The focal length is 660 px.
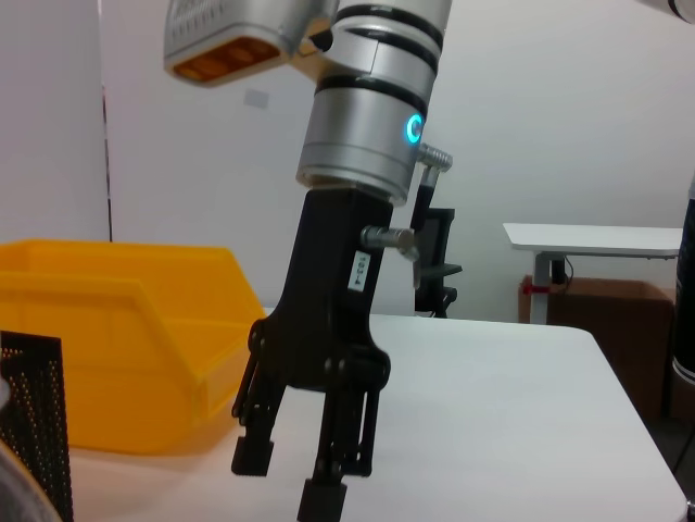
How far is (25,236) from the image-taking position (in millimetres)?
711

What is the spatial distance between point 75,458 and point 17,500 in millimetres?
359

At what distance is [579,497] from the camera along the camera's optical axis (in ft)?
1.283

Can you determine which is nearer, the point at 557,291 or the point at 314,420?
the point at 314,420

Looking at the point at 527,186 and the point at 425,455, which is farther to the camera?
the point at 527,186

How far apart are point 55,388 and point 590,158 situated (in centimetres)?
262.3

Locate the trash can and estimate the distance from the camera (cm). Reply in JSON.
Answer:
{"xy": [110, 348], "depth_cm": 41.7}

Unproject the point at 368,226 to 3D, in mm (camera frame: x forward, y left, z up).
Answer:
(309, -13, 18)

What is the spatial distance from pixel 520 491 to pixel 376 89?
0.251 meters

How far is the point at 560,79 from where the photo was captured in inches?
102.48

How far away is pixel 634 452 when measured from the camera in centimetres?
44.9

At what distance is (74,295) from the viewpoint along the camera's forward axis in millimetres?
412

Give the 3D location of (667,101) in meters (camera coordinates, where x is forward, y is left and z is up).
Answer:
(2.553, -1.249, 0.621)

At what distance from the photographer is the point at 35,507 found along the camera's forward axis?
4.37 inches

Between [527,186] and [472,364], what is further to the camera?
[527,186]

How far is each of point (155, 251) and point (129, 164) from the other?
0.365 m

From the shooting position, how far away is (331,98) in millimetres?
315

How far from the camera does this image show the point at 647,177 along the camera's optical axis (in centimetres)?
261.2
